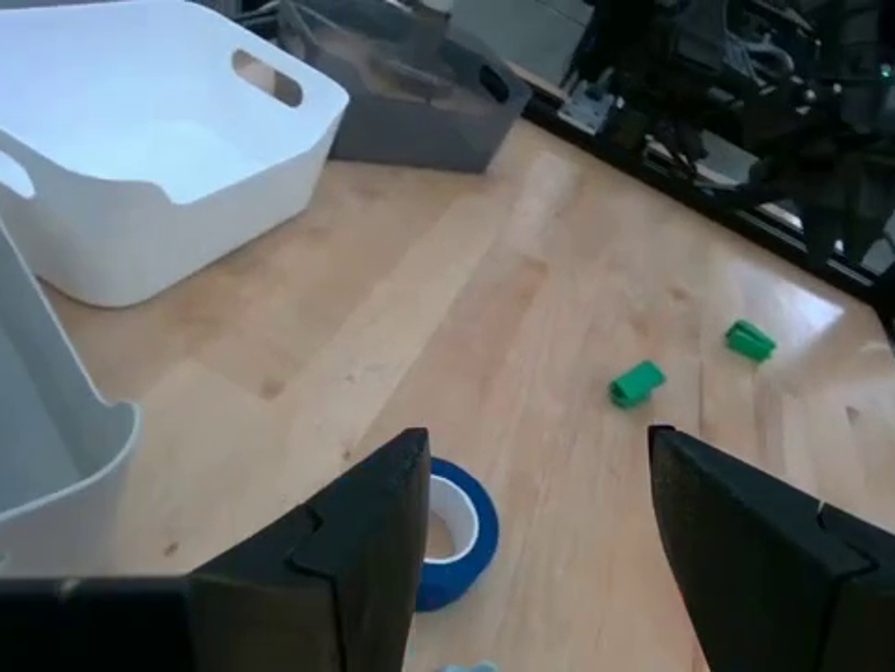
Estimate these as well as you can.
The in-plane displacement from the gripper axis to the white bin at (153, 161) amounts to 8.7 in left and 1.3 in up.
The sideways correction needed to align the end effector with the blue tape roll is 0.9 in left.
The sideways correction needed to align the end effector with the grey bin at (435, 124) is 1.9 in left.
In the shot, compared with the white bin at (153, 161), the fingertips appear lower.
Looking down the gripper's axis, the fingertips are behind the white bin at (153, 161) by 11.9 in.
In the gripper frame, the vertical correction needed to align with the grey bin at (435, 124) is 2.1 in up.
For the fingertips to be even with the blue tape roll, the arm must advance 3.8 in.
